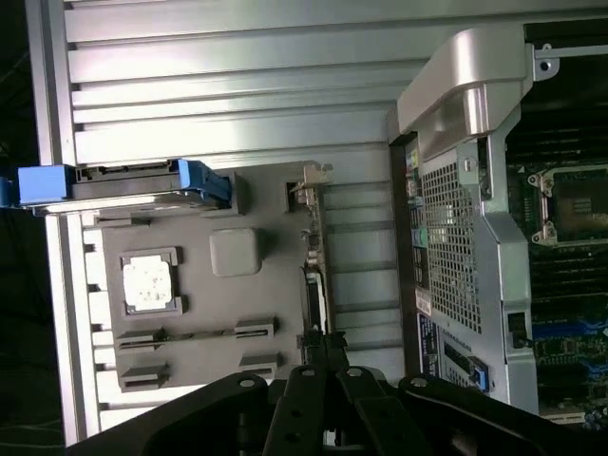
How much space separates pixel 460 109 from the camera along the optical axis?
0.751 feet

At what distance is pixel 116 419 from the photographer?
0.378 metres

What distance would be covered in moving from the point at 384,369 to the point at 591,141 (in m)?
0.298

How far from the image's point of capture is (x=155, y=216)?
33.5 cm

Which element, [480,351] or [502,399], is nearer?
[502,399]

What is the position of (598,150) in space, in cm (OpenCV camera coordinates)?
(28.2, -7.9, 35.4)

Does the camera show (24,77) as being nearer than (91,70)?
No

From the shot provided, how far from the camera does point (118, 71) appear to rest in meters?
0.370

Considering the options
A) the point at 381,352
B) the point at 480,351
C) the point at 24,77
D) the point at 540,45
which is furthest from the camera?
the point at 24,77

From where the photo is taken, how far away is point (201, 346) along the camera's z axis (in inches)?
14.46

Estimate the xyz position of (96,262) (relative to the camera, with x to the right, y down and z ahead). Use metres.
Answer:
(-0.208, 0.030, 0.373)

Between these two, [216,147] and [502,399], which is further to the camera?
[216,147]

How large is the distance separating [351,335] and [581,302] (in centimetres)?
22.4

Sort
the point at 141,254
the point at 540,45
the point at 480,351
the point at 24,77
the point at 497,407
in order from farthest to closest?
the point at 24,77 → the point at 141,254 → the point at 480,351 → the point at 540,45 → the point at 497,407

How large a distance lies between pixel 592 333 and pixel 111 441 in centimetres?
42.2

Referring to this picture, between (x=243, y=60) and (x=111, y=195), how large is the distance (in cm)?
22.2

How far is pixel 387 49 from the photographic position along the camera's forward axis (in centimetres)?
37.0

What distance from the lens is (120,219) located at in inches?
12.76

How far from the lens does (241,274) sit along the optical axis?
0.742ft

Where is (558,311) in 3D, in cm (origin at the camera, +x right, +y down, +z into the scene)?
(24.5, 7.6, 35.6)

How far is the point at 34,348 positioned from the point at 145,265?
1.224 meters

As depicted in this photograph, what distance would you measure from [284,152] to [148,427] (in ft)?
1.040

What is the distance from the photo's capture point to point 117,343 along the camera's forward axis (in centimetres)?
34.5
